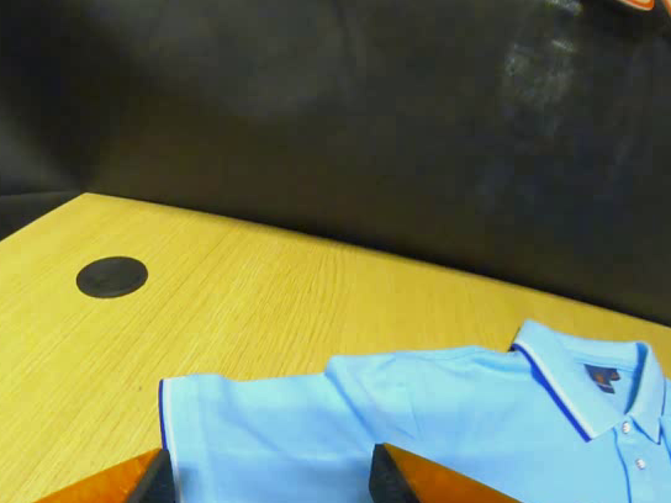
(1) How far into the scene is the light blue shirt at (475, 432), counting from the camera (millimeters)? No need to be exact.
Solution: 176 millimeters.
(2) In this picture, how far from the camera is pixel (106, 499) (millimeters)? No need to be exact.
Solution: 80 millimeters.
(3) please estimate depth for pixel (521, 482)
I need it in millimeters. No need to be exact.
Solution: 146 millimeters.
